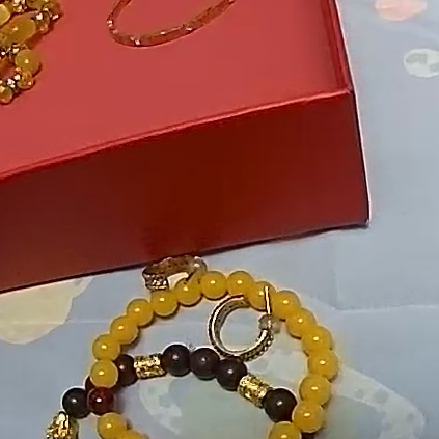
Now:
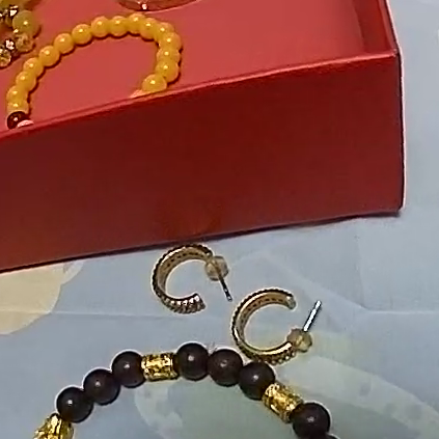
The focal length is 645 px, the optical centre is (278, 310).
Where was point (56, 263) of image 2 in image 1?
[65, 279]
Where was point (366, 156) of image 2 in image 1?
[334, 176]
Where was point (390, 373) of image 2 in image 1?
[360, 364]
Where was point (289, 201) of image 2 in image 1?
[268, 218]
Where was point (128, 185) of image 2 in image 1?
[127, 209]
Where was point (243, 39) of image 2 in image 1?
[227, 71]
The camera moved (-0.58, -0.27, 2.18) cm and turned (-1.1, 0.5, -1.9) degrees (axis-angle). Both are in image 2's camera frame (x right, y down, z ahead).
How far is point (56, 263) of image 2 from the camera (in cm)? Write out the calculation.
In image 1: (65, 279)
Lens distortion: too large to triangulate
Estimated depth ≈ 16.7 cm
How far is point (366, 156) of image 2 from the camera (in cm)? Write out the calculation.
In image 1: (334, 176)
Lens distortion: too large to triangulate
Estimated depth ≈ 13.6 cm
